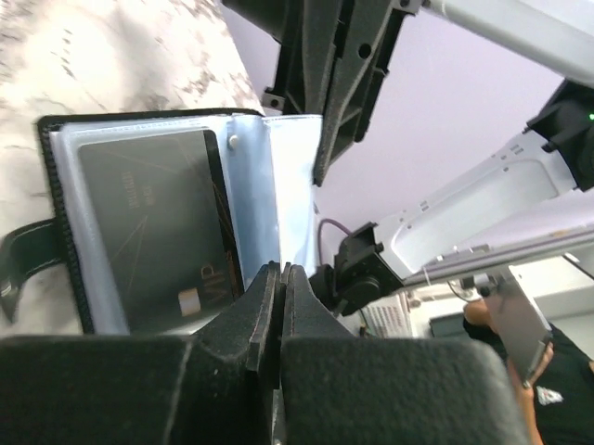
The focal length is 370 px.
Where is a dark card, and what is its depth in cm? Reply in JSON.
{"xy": [155, 187], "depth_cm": 14.5}
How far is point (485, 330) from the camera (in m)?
1.039
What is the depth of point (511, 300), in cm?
83.6
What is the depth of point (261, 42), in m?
0.593
